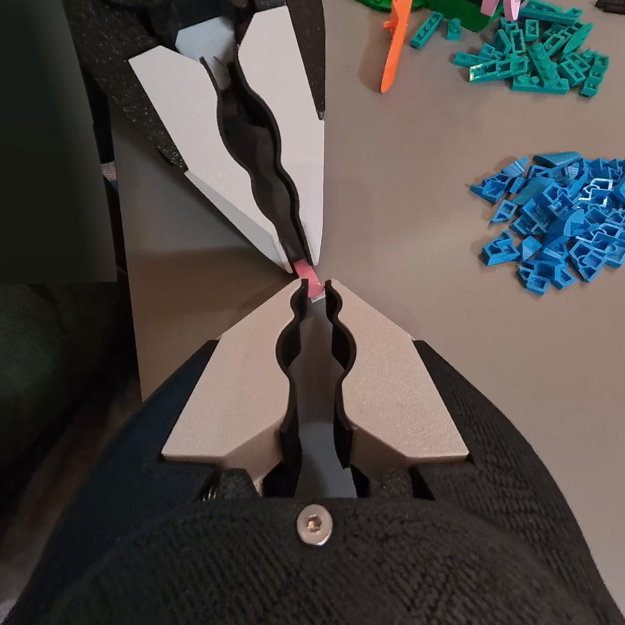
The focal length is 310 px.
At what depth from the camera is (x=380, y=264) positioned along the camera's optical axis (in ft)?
0.540

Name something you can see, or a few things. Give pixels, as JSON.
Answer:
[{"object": "pink brick", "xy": [302, 270]}]

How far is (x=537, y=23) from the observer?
200 mm

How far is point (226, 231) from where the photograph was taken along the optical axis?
17.8 centimetres

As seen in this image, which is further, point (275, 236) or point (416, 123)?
point (416, 123)

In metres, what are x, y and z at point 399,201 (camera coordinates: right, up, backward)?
(0.049, 0.063, -0.175)

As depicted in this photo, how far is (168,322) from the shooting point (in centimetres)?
16.4

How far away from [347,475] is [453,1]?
298mm

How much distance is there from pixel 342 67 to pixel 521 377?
0.724 feet

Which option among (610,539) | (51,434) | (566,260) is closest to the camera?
(610,539)

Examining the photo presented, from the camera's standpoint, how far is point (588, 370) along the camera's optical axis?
141mm

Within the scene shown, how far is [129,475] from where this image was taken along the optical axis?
0.062 m

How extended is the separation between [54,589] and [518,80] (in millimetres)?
285

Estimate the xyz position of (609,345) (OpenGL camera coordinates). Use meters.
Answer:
(0.139, -0.016, -0.144)

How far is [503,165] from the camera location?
177mm

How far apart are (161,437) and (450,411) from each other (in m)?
0.066

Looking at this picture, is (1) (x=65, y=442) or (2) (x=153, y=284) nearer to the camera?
(2) (x=153, y=284)

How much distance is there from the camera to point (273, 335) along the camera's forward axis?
9.8 centimetres
